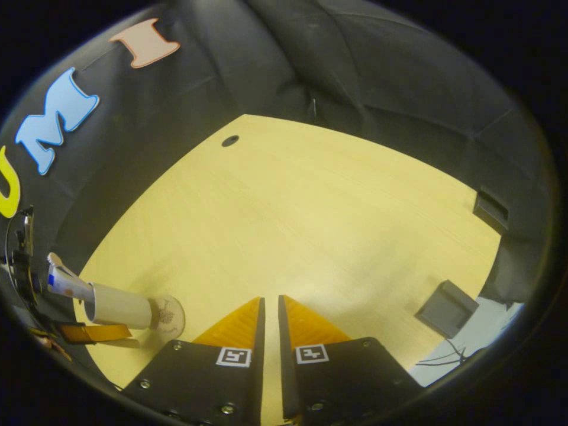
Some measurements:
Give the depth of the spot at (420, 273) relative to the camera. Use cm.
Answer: 17.1 cm
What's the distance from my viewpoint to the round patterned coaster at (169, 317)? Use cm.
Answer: 22.5 cm
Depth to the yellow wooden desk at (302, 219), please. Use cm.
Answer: 27.4 cm
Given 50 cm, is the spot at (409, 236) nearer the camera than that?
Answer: yes
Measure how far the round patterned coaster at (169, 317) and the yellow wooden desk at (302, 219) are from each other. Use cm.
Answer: 27.3 cm
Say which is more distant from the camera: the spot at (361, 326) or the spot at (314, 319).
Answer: the spot at (361, 326)
